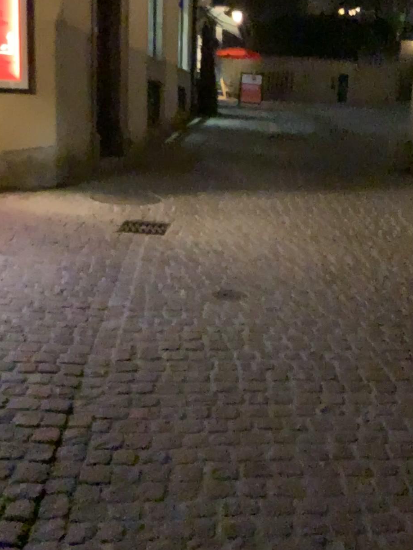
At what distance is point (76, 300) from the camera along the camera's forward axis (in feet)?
12.8

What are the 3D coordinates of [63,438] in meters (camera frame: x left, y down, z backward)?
(0.49, 0.56, -2.55)

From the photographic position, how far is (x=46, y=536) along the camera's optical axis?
80.6 inches

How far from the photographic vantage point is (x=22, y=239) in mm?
4980

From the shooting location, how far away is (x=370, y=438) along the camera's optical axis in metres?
2.56

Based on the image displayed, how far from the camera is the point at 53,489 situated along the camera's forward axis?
88.9 inches

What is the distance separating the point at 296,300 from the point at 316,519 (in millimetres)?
1966

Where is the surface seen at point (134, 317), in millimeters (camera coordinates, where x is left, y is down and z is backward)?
(366, 213, -3700)

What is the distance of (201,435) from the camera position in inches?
102

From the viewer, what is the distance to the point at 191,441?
2.55 m

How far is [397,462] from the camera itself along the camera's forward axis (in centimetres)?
241

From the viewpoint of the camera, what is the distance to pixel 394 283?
14.2 ft

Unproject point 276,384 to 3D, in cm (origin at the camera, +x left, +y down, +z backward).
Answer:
(-28, 45, -299)
